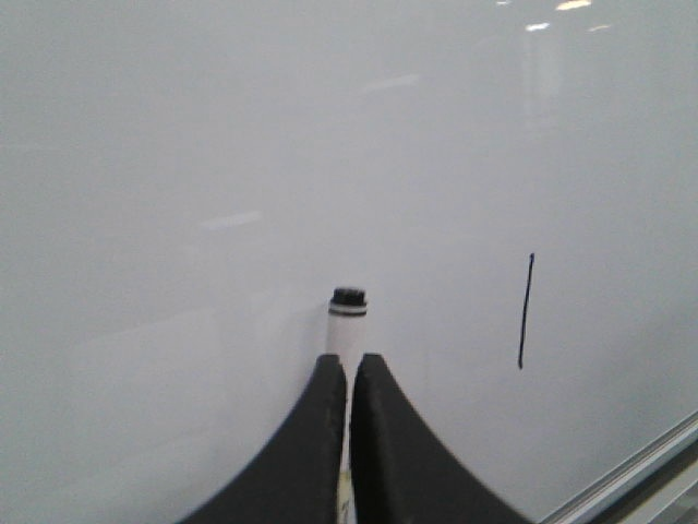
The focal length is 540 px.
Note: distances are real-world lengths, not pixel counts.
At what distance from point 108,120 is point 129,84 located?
0.014 meters

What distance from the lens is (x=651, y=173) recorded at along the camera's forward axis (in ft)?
1.145

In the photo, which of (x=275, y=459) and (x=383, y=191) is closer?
(x=275, y=459)

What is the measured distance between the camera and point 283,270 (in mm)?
225

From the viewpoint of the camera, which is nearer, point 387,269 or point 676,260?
point 387,269

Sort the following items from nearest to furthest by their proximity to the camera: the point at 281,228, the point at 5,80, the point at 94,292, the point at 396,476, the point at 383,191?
the point at 396,476 < the point at 5,80 < the point at 94,292 < the point at 281,228 < the point at 383,191

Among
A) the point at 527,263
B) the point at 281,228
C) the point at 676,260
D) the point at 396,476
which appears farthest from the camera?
the point at 676,260

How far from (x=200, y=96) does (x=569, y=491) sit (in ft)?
1.028

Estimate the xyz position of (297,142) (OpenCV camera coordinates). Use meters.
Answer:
(-0.022, -0.040, 0.222)

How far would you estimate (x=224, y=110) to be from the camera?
8.07 inches

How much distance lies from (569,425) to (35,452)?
283mm

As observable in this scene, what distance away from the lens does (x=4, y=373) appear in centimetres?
17.9

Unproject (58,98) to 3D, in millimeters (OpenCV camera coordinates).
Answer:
(-95, -46, 177)

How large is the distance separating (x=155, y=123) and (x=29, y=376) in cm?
9.6

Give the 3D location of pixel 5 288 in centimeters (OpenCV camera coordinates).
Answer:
(-11.2, 1.6, 17.7)

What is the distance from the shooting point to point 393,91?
0.242 m

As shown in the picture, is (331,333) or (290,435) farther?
(331,333)

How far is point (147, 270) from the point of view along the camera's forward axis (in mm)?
198

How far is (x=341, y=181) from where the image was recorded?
0.234 meters

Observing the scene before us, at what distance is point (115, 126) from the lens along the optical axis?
0.187 m

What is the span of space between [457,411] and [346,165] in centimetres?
14.2

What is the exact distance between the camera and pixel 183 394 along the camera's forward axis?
209mm

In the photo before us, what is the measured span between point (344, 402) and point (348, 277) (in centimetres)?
14.9
